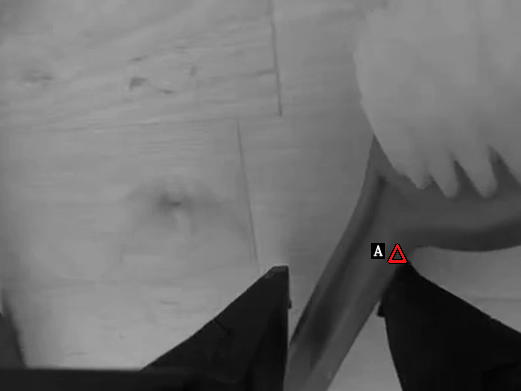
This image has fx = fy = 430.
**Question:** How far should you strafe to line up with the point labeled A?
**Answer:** Right: 0.9 centimeters.

